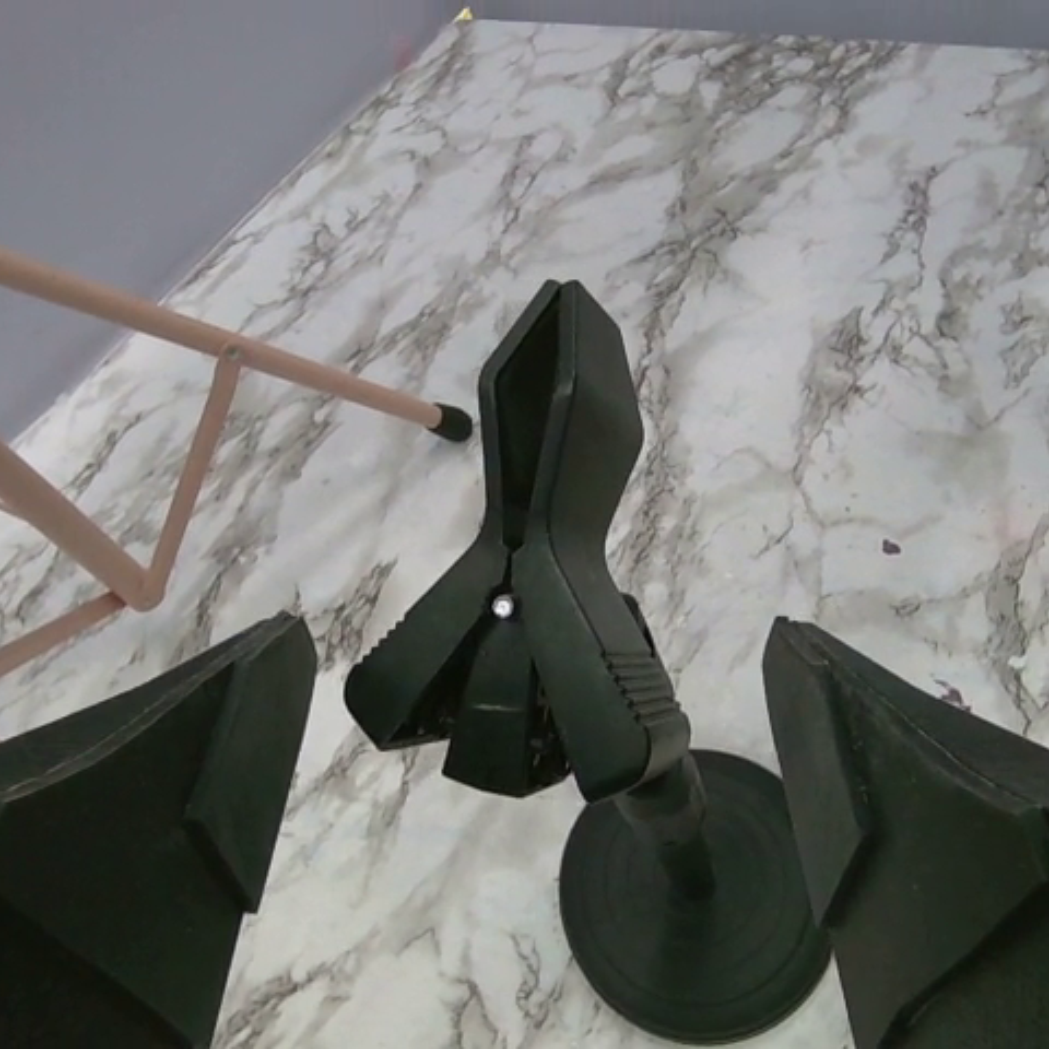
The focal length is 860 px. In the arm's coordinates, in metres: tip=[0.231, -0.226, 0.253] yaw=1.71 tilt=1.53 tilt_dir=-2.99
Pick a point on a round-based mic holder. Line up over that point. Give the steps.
Round-based mic holder: at (521, 661)
Spot straight below the gripper: (536, 643)
Offset right in the picture ≈ 0.001 m
Offset up in the picture ≈ -0.011 m
Picture right, in the arm's axes = (cos(yaw), sin(yaw)) = (cos(1.71), sin(1.71)) = (-0.139, 0.990)
Picture up, in the arm's axes = (-sin(yaw), cos(yaw)) = (-0.990, -0.139)
Move = offset right · picture right + offset up · picture up = 0.001 · (-0.139, 0.990) + (-0.011) · (-0.990, -0.139) = (0.011, 0.003) m
New position = tip + move = (0.231, -0.226) + (0.011, 0.003) = (0.242, -0.223) m
Distance to move = √(0.011² + 0.003²) = 0.011 m
Lined up already (within 0.02 m)? 0.011 < 0.02, so yes
